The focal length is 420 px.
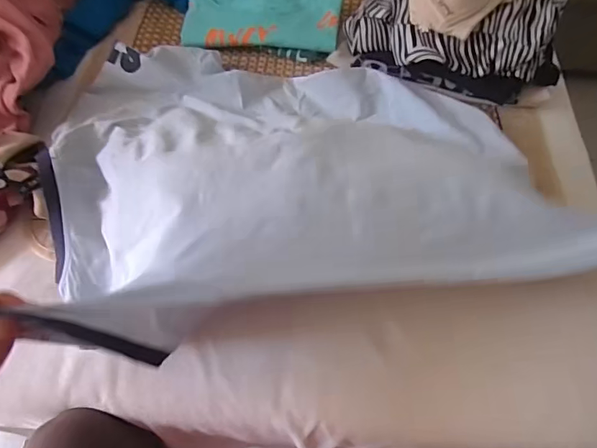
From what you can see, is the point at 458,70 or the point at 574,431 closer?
the point at 574,431

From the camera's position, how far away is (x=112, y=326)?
0.966 feet

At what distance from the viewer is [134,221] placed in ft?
1.35

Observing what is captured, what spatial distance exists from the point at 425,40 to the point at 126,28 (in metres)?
0.46

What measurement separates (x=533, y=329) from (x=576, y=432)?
107 millimetres

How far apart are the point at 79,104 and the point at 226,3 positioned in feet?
0.86

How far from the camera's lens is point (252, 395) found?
1.338 ft

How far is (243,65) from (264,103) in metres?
0.10

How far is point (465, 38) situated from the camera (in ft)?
1.81

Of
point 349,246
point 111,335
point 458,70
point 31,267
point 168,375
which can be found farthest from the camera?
point 458,70

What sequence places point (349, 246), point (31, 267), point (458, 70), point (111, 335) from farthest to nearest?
point (458, 70) > point (31, 267) > point (349, 246) > point (111, 335)

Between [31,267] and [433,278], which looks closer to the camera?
[433,278]

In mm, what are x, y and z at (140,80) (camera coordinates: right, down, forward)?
(-211, -190, 598)

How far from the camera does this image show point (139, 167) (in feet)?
1.43

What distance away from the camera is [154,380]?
1.358ft

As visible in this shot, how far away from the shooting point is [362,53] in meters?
0.62

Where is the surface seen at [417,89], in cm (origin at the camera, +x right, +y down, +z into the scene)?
(15.8, -17.6, 57.0)

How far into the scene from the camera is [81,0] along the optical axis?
0.69 m

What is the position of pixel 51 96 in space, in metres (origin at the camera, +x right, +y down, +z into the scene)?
(-0.336, -0.172, 0.611)

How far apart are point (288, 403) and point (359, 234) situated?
0.18 m

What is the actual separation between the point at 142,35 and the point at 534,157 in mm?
596

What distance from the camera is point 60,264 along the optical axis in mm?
455
